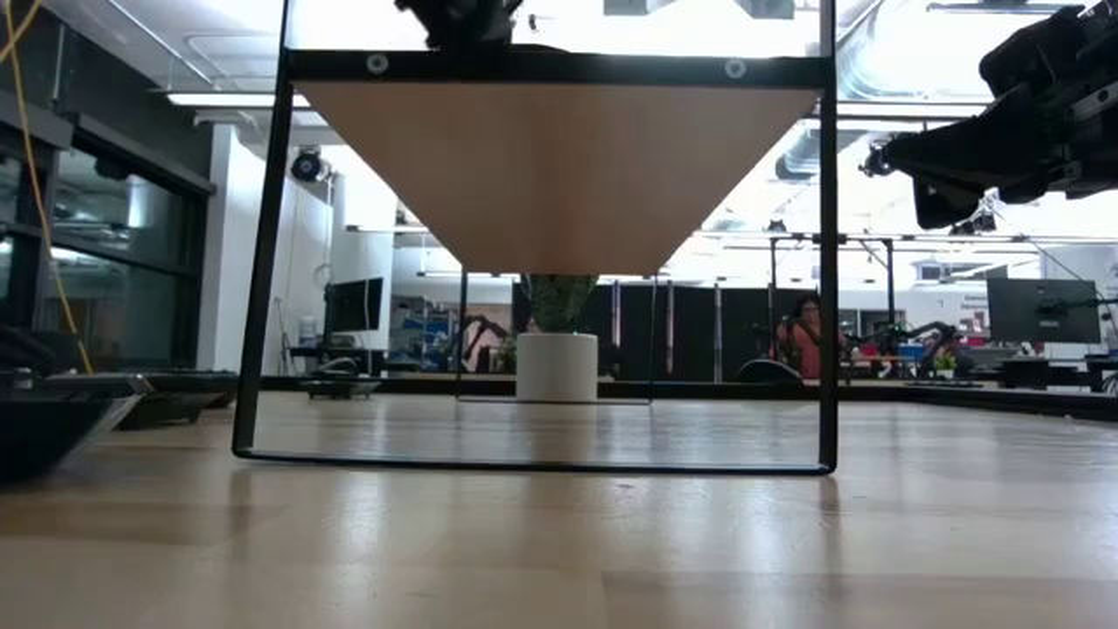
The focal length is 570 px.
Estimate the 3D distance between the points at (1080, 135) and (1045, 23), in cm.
7.8
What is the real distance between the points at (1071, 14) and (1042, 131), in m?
0.078
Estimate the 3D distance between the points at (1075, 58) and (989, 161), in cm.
6.4
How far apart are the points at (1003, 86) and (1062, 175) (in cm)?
8.6
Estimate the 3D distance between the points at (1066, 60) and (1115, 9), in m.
0.033
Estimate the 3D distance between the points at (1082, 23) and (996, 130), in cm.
7.1
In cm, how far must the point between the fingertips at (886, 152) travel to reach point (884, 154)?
0.2
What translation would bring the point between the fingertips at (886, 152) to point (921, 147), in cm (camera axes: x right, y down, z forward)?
1.7, 0.0, -1.0
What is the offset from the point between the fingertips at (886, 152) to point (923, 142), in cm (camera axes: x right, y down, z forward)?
1.8, -0.4, -1.0
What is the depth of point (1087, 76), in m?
0.356
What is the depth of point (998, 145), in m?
0.364
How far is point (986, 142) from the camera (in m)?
0.365
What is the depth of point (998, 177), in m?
0.356
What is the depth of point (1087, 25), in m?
0.343
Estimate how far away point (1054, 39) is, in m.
0.360
